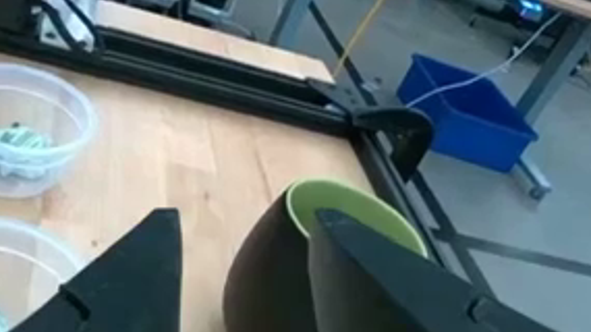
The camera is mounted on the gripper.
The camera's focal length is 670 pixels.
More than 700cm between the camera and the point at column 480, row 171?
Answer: no
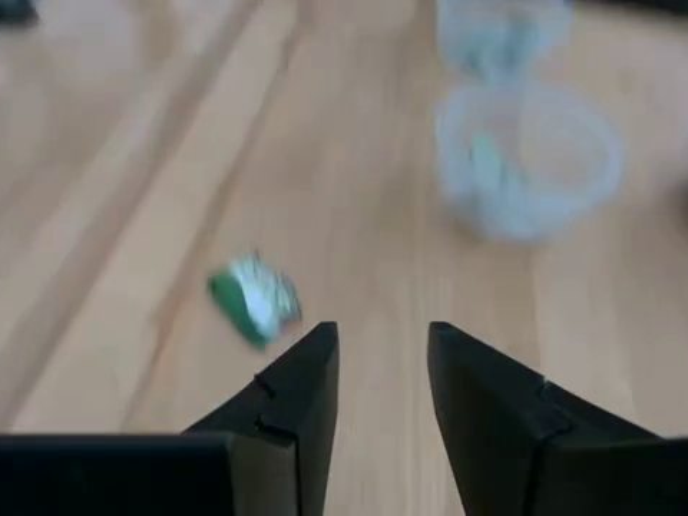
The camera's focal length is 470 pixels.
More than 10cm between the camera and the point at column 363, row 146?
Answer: yes
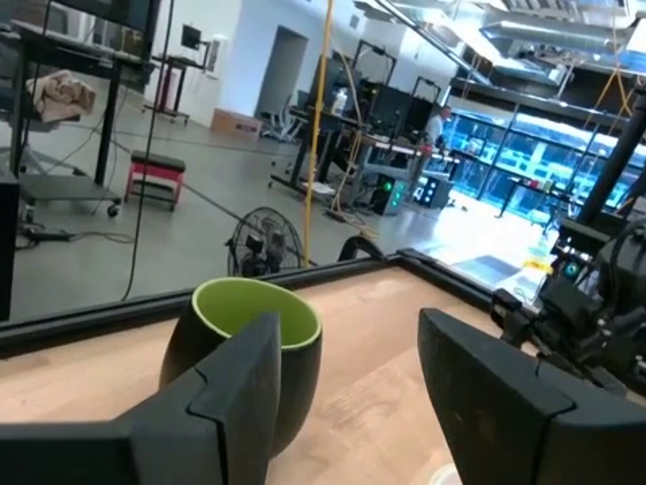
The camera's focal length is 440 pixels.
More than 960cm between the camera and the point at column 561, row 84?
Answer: no
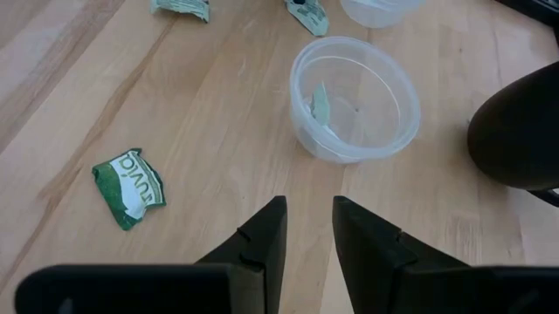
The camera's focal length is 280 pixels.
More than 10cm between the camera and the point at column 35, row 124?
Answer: yes
